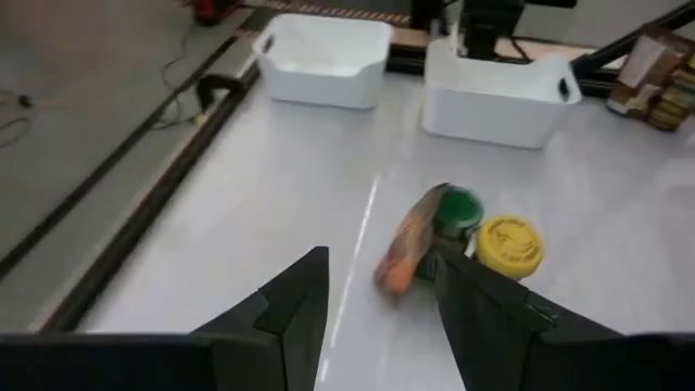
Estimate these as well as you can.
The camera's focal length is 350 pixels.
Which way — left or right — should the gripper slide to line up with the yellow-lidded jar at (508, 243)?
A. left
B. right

B

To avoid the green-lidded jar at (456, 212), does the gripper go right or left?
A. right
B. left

B

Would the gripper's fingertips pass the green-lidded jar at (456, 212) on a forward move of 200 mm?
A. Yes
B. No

A

